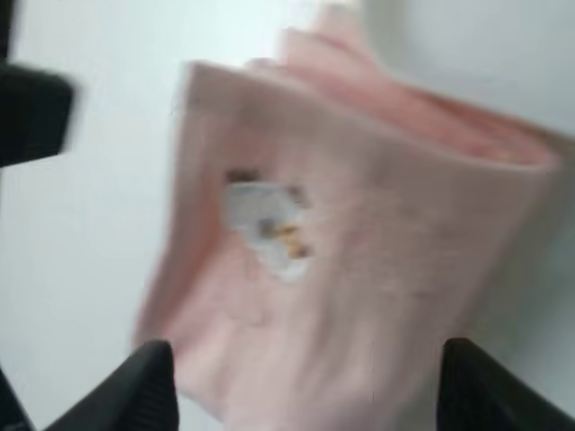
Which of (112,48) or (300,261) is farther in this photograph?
(112,48)

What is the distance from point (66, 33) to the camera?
1.171 feet

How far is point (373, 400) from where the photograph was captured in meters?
0.19

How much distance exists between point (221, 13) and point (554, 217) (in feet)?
0.54

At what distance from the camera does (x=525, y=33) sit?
15.3cm

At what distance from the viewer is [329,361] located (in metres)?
0.20

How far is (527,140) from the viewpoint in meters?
0.15

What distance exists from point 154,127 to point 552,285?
0.21 meters

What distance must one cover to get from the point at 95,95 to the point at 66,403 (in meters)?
0.23

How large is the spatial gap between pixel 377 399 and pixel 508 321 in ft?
0.18

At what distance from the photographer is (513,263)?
6.14 inches

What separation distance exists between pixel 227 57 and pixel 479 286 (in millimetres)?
145

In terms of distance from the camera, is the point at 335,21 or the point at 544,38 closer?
the point at 544,38

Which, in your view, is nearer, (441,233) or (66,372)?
(441,233)

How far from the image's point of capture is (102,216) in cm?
34.5

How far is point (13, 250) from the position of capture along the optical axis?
0.47 meters

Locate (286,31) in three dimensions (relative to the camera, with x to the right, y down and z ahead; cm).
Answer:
(-0.2, -7.2, 21.4)

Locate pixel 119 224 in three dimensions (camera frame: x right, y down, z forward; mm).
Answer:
(-103, 4, 330)

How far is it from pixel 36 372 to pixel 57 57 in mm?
259

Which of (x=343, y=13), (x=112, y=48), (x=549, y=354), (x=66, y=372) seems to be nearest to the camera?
(x=549, y=354)

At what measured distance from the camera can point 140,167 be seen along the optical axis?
306 millimetres

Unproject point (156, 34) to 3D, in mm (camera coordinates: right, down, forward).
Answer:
(-68, -93, 280)

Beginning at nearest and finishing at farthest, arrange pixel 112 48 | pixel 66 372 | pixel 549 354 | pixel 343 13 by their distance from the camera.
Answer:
pixel 549 354, pixel 343 13, pixel 112 48, pixel 66 372
